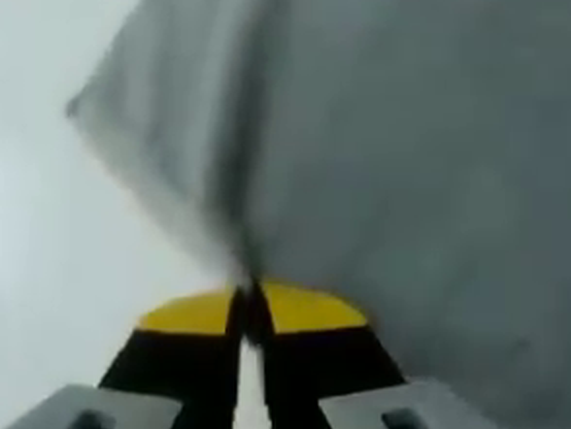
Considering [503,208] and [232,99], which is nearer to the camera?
[503,208]

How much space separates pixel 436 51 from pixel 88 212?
174 mm

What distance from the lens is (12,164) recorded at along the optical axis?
0.25m

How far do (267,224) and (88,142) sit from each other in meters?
0.13

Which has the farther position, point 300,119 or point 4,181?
point 4,181

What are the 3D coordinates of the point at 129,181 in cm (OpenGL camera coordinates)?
(-7.0, 1.3, -17.8)

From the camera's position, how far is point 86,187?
0.20 meters

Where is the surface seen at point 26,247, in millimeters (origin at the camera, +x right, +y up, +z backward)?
(-153, -28, -215)

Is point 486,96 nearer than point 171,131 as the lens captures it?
Yes

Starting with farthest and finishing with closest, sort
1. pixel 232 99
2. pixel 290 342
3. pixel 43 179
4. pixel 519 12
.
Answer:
pixel 43 179 > pixel 232 99 > pixel 519 12 > pixel 290 342

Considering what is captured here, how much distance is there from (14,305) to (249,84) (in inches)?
7.53

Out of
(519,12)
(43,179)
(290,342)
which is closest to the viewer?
(290,342)

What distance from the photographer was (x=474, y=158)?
114mm

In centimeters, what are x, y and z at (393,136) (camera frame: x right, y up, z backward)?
(3.5, 2.4, -12.8)

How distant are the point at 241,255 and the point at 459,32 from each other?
108 mm

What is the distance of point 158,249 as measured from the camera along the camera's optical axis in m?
0.16

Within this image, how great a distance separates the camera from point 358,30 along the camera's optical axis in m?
0.14

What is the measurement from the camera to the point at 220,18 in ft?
0.59

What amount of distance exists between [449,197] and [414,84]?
41 millimetres

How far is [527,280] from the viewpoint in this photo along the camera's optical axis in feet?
0.33

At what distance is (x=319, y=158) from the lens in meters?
0.14

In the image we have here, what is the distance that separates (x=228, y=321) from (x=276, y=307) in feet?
0.05

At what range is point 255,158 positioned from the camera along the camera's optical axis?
0.492 feet
